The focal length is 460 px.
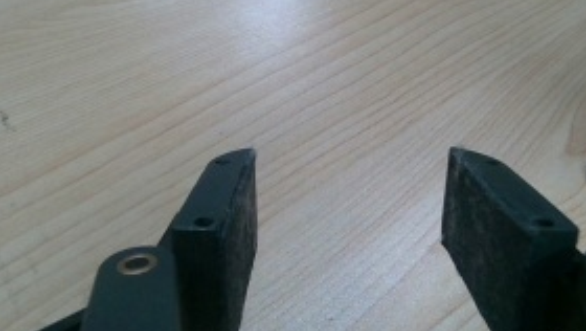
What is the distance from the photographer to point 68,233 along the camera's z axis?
17.0 centimetres

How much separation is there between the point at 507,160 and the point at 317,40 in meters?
0.113

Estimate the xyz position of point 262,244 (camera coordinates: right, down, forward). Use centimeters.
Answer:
(-1.1, 2.9, 16.8)

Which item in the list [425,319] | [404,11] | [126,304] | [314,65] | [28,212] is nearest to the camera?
[126,304]

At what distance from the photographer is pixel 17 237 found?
16.9cm

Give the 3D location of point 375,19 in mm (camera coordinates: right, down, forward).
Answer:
(46, -82, 252)

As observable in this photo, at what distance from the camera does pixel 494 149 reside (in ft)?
0.642

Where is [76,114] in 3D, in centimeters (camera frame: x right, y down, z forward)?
(-9.8, -2.3, 20.7)

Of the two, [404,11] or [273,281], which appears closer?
[273,281]

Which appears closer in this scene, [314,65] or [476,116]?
[476,116]

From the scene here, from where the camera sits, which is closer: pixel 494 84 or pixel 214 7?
pixel 494 84

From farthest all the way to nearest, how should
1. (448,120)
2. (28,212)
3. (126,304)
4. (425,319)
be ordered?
(448,120) > (28,212) > (425,319) > (126,304)

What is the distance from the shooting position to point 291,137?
0.654 ft

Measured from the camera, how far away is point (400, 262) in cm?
16.4

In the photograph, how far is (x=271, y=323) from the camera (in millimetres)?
150

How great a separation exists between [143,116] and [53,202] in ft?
0.173

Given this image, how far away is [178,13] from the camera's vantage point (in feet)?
0.834

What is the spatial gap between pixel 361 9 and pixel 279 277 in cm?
16.8

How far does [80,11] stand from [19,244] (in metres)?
0.145

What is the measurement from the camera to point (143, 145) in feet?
0.643

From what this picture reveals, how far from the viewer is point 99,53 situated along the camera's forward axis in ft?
0.764

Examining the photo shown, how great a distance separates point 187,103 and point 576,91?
189 millimetres

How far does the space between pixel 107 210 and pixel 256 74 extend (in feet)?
0.311
